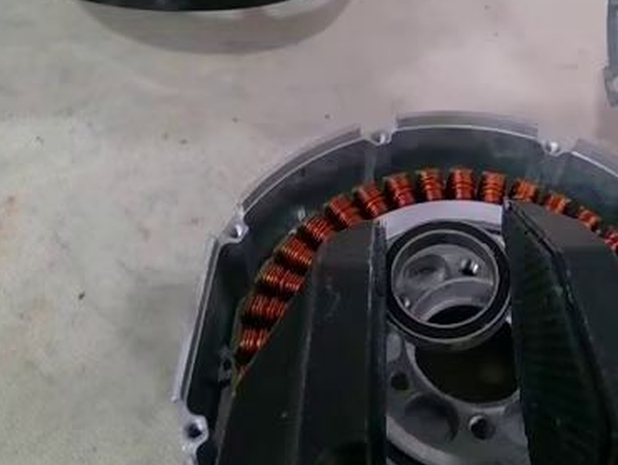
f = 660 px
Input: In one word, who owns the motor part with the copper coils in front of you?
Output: Unknown
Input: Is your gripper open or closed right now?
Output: It's open
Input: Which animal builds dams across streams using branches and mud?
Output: The beaver
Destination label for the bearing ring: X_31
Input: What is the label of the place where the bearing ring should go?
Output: X_31
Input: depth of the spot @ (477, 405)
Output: Looks like 10 cm.
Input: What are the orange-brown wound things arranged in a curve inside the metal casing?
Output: They are copper wire coils.
